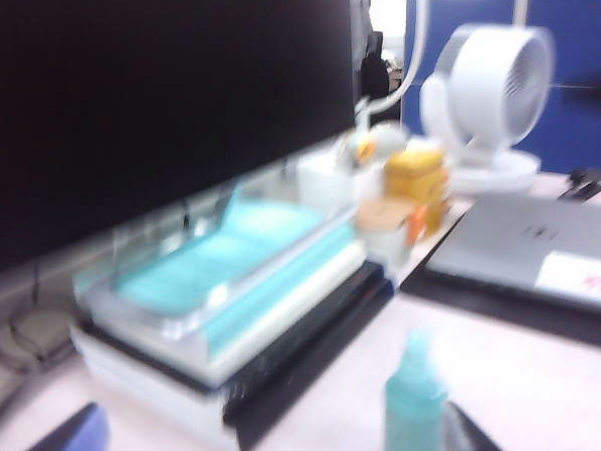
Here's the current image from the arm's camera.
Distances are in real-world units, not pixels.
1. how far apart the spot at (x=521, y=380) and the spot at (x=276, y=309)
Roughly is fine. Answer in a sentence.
The direct distance between the spot at (x=521, y=380) and the spot at (x=276, y=309) works out to 24 cm.
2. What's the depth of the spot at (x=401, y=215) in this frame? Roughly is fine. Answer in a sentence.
Relative to the camera, the spot at (x=401, y=215) sits at a depth of 59 cm.
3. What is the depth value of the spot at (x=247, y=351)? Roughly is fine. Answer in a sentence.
The distance from the camera to the spot at (x=247, y=351) comes out to 40 cm.
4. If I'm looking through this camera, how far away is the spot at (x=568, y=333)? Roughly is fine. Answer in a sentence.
In camera coordinates, the spot at (x=568, y=333) has a depth of 47 cm.
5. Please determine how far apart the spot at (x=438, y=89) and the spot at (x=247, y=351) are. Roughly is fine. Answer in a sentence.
The segment joining the spot at (x=438, y=89) and the spot at (x=247, y=351) has a length of 57 cm.
